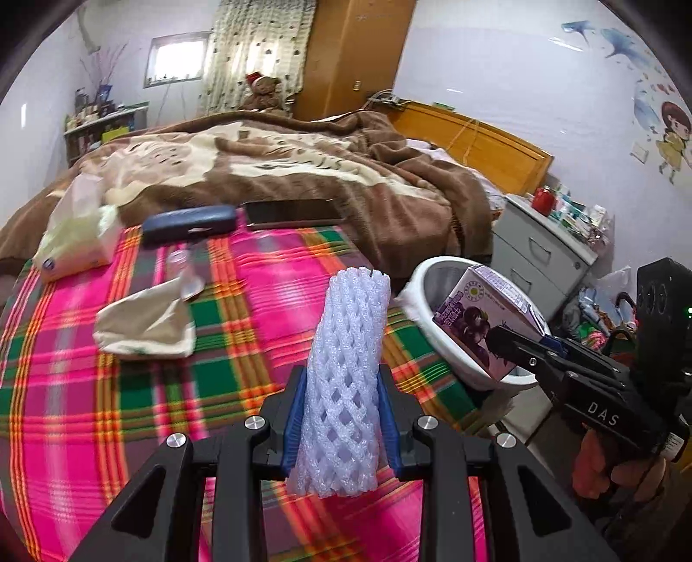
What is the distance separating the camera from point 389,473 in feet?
0.55

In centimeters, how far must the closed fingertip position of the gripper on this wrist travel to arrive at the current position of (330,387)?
3.2

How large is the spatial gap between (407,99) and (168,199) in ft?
6.19

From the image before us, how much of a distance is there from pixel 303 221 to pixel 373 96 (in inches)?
71.03

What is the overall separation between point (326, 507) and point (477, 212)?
0.91 meters

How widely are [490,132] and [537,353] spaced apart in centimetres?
144.7

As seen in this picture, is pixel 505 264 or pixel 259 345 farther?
pixel 505 264

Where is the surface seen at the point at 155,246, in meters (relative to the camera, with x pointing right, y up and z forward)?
(-0.256, 0.079, 0.294)

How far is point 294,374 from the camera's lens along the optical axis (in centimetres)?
10.6

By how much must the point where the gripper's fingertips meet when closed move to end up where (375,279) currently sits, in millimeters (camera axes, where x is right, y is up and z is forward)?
(17, 47, 3)

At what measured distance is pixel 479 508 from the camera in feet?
0.48

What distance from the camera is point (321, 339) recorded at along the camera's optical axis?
113 millimetres

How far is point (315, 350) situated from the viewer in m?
0.11

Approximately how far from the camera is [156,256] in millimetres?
280

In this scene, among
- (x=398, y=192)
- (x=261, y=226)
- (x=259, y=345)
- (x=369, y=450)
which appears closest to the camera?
(x=369, y=450)

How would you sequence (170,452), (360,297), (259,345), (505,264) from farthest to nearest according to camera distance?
1. (505,264)
2. (259,345)
3. (360,297)
4. (170,452)

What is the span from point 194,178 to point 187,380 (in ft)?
1.71

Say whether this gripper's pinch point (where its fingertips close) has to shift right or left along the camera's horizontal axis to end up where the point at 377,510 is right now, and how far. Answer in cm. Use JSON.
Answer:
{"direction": "right", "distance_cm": 2.5}

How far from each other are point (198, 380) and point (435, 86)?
2.02m

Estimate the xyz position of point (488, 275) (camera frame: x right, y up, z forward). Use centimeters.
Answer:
(9.8, 1.9, 15.9)

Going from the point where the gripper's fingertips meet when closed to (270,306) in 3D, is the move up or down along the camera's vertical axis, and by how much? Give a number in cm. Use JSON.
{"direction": "up", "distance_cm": 3.2}

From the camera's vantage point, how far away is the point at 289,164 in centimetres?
76.9

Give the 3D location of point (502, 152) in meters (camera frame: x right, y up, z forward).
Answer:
(0.802, 0.761, 1.000)

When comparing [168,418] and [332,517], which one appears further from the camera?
[168,418]

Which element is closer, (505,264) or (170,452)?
(170,452)

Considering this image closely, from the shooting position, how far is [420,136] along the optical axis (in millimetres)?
1416

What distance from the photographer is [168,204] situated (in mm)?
428
